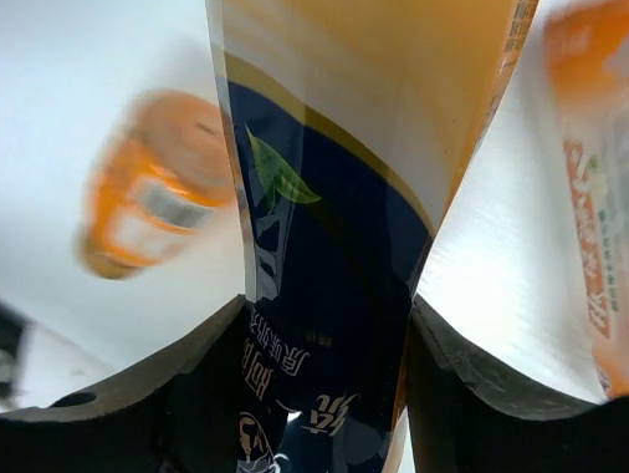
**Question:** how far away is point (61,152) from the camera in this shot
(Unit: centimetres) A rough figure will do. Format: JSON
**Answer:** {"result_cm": 32}

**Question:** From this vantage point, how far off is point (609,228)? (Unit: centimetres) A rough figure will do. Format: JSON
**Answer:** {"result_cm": 18}

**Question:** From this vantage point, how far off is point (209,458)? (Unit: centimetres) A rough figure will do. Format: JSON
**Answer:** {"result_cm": 10}

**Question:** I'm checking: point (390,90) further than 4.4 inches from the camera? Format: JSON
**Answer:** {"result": false}

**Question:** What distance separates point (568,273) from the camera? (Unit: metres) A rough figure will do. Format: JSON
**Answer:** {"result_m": 0.24}

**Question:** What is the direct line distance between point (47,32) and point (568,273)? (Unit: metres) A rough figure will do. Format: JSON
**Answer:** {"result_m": 0.33}

